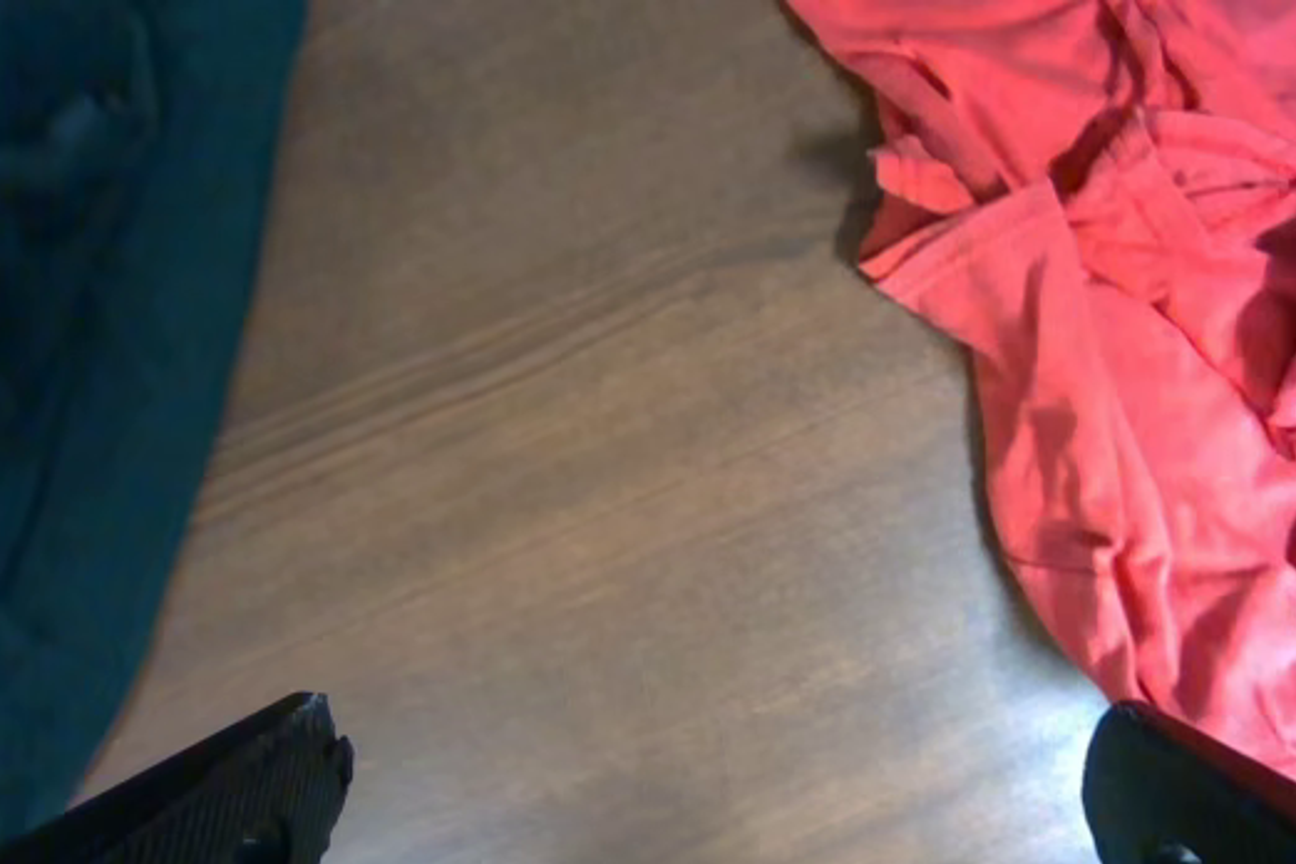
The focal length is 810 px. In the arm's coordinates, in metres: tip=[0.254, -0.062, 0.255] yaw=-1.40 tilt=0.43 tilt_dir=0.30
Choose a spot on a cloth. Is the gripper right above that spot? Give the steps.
Cloth: pixel (105, 100)
Spot straight below the gripper: (749, 520)
Error right in the picture: about -0.291 m
Error up in the picture: about 0.186 m
Picture right, in the arm's axes = (cos(yaw), sin(yaw)) = (cos(-1.40), sin(-1.40)) = (0.170, -0.985)
Picture up, in the arm's axes = (-sin(yaw), cos(yaw)) = (0.985, 0.170)
Move = error right * picture right + error up * picture up = -0.291 * (0.170, -0.985) + 0.186 * (0.985, 0.170) = (0.134, 0.318) m
Target = tip + move = (0.254, -0.062) + (0.134, 0.318) = (0.388, 0.256) m
Length of the move = sqrt(0.134^2 + 0.318^2) = 0.345 m
Lined up (within 0.02 m)? 0.345 >= 0.02, so no
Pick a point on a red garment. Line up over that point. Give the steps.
Red garment: pixel (1220, 281)
Spot straight below the gripper: (749, 520)
Error right in the picture: about 0.185 m
Error up in the picture: about 0.100 m
Picture right, in the arm's axes = (cos(yaw), sin(yaw)) = (cos(-1.40), sin(-1.40)) = (0.170, -0.985)
Picture up, in the arm's axes = (-sin(yaw), cos(yaw)) = (0.985, 0.170)
Move = error right * picture right + error up * picture up = 0.185 * (0.170, -0.985) + 0.100 * (0.985, 0.170) = (0.130, -0.165) m
Target = tip + move = (0.254, -0.062) + (0.130, -0.165) = (0.384, -0.227) m
Length of the move = sqrt(0.130^2 + (-0.165)^2) = 0.210 m
Lined up to begin with (within 0.02 m)? 0.210 >= 0.02, so no
